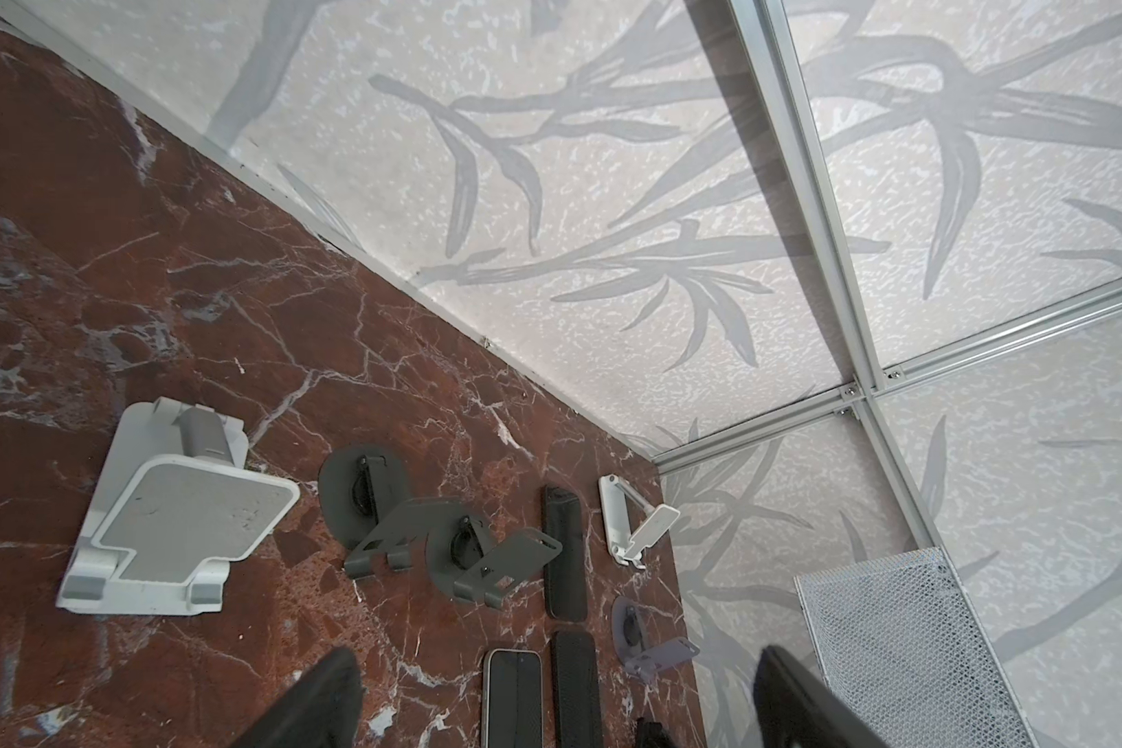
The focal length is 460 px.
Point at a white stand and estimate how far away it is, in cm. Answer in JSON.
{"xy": [183, 510], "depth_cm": 22.1}
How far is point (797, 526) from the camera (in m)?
0.77
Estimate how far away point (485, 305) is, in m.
0.58
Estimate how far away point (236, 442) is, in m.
0.31
